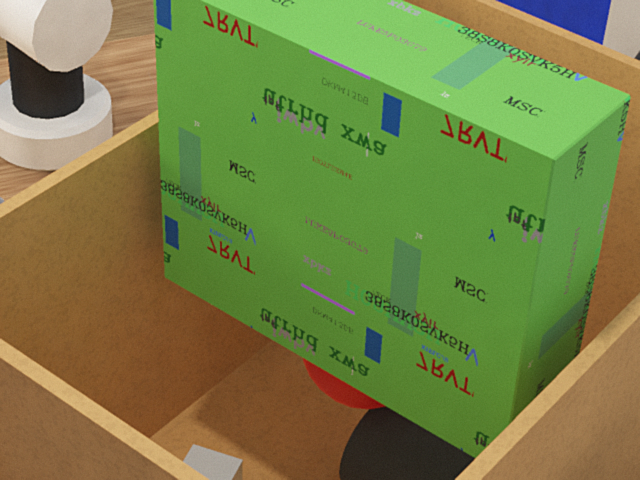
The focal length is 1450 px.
the box at (386, 197) → the spot at pixel (70, 2) length (cm): 43
distance from camera to the box at (386, 197) (cm): 62
straight-line distance the spot at pixel (132, 243) to the spot at pixel (18, 412) (cm): 17
distance from camera to the spot at pixel (347, 107) (cm): 60
point-to-point distance the spot at pixel (59, 155)–the spot at pixel (610, 423) (cm): 51
nearer of the spot at pixel (18, 412) and the spot at pixel (228, 251): spot at pixel (18, 412)
measured distance the spot at pixel (347, 107) to the spot at pixel (228, 251) (cm): 13
viewer distance to the spot at pixel (610, 423) (cm): 67
